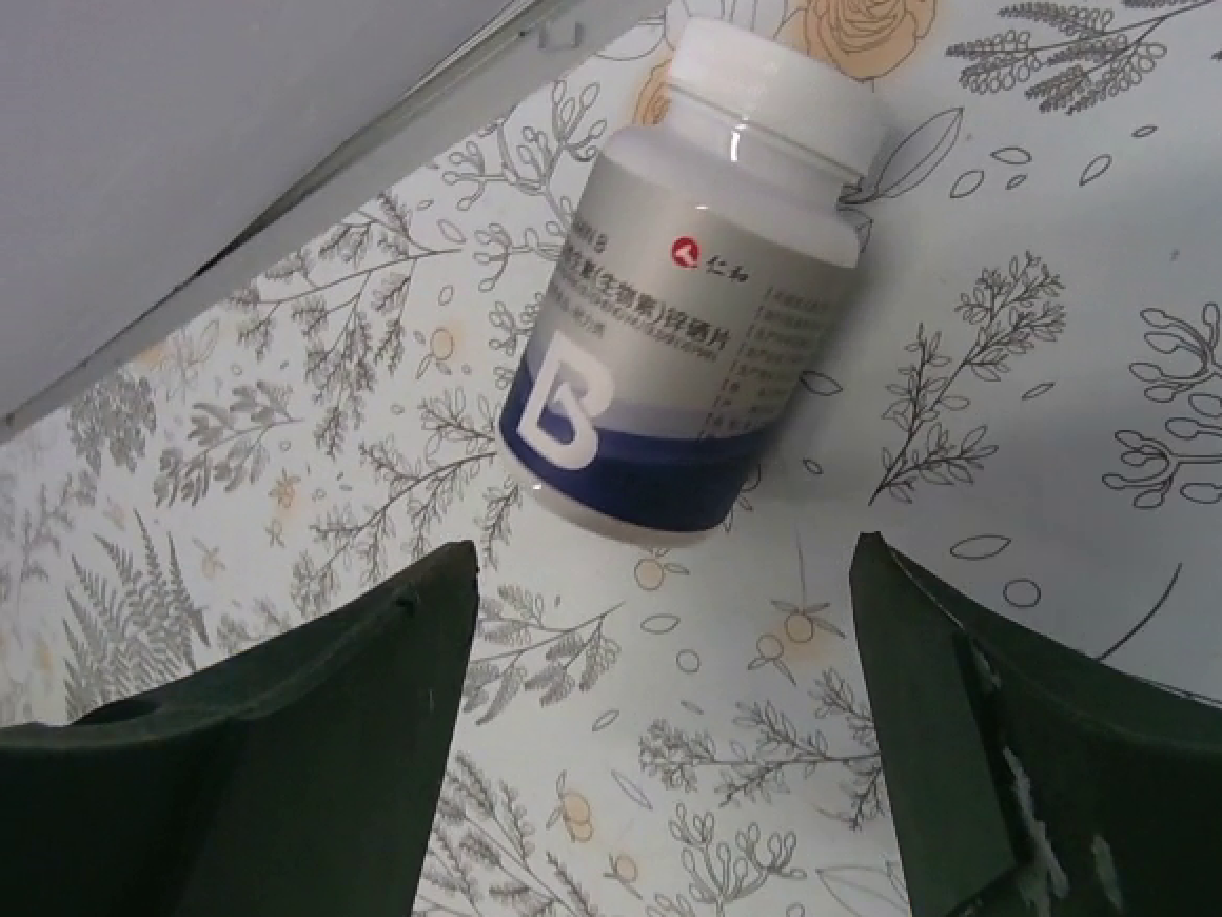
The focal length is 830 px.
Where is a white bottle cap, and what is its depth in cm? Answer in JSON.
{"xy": [786, 93], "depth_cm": 12.6}
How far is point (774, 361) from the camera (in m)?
0.14
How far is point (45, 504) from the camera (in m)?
0.39
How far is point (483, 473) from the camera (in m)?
0.23
